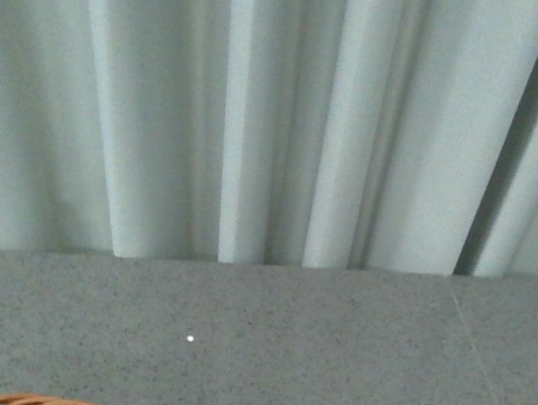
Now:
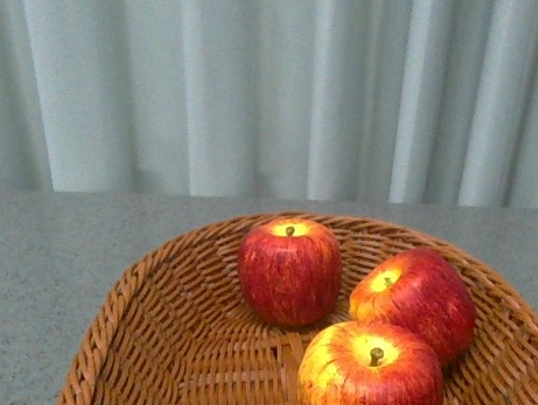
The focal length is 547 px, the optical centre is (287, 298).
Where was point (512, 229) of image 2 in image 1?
[354, 315]
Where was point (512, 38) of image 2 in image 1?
[363, 83]
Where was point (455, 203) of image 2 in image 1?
[301, 258]
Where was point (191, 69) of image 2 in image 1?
out of view
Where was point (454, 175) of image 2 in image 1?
[299, 228]
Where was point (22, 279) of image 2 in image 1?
out of view
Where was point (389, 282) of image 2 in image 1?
out of view
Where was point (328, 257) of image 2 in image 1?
out of view
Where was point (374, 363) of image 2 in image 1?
out of view
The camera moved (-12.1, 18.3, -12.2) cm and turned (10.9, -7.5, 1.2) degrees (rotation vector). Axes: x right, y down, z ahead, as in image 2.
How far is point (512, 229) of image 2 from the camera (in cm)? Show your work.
In image 1: (354, 315)
Lens distortion: small
Without the rotation = (354, 315) rotated by (-10.9, 7.5, -1.2) degrees = (433, 421)
Disparity in y = 421 - 229 = 192 px
Pixels from centre = 421 - 298 = 123 px
Depth = (focal length × move down - pixels from centre × move ahead) / disparity = (547 × 18.3 - 123 × (-12.2)) / 192 = (10010.1 - (-1500.6)) / 192 = 11510.7 / 192 = 60.0 cm
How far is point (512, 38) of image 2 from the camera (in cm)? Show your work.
In image 1: (363, 83)
Lens distortion: small
Without the rotation = (363, 83) rotated by (-10.9, 7.5, -1.2) degrees = (428, 190)
Disparity in y = 190 - 38 = 152 px
Pixels from centre = 190 - 298 = -108 px
Depth = (focal length × move down - pixels from centre × move ahead) / disparity = (547 × 18.3 - (-108) × (-12.2)) / 152 = (10010.1 - 1317.6) / 152 = 8692.5 / 152 = 57.2 cm
